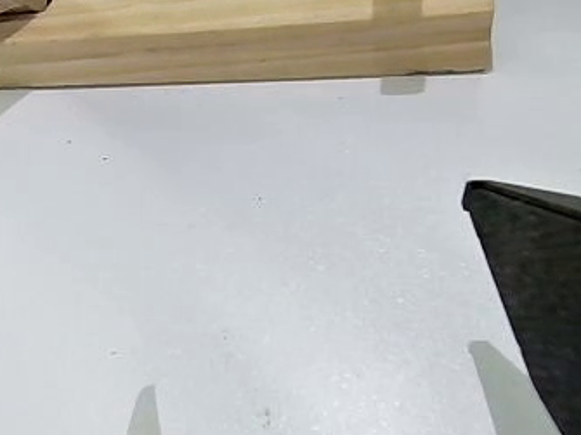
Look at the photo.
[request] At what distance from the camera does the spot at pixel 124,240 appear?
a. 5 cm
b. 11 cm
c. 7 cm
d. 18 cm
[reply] d
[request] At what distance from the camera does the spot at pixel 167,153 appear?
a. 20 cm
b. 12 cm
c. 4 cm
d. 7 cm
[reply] a
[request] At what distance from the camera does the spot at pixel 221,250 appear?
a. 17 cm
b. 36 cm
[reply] a
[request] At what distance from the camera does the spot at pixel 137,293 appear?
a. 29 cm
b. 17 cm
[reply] b
